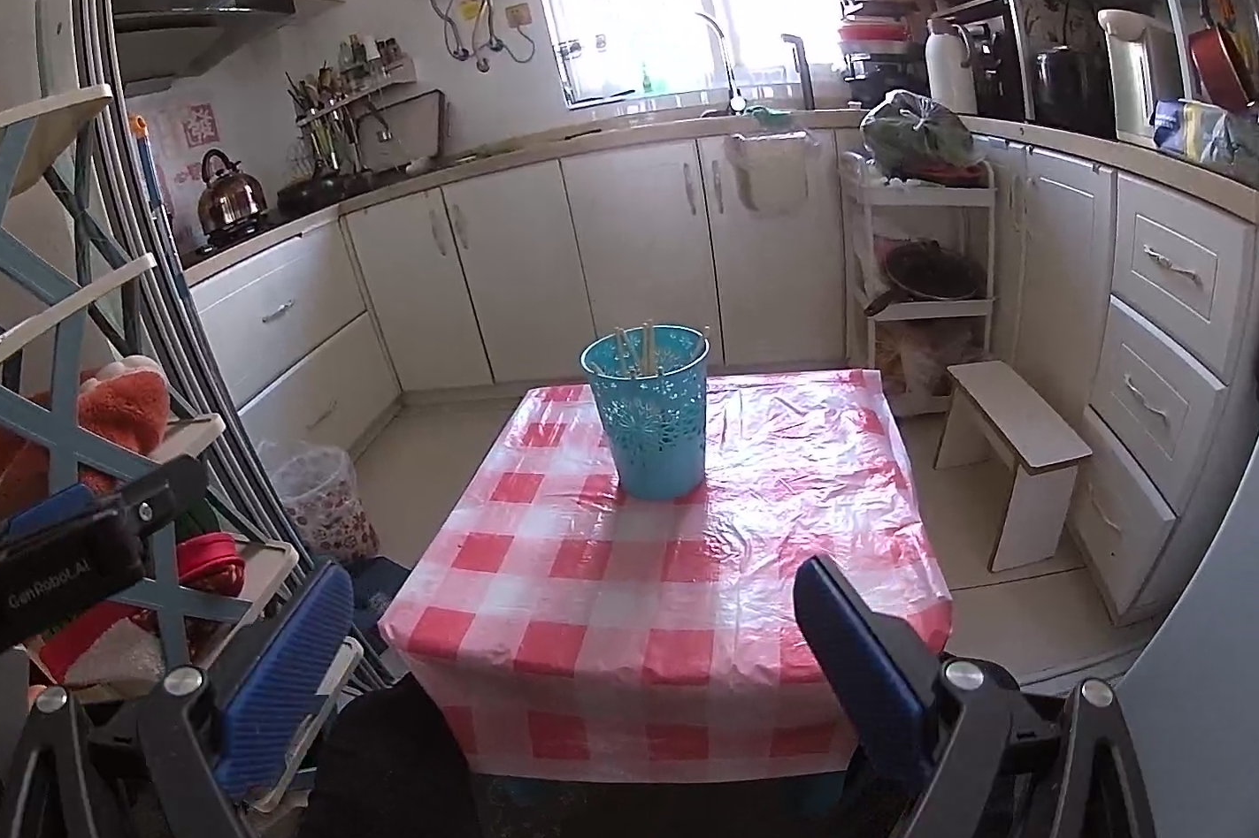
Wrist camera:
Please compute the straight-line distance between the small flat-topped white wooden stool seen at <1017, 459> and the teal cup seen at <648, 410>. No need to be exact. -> 72 centimetres
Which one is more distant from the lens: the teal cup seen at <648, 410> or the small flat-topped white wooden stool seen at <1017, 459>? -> the small flat-topped white wooden stool
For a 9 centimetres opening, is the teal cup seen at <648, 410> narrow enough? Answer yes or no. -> no
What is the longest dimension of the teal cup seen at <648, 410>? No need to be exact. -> 20 centimetres
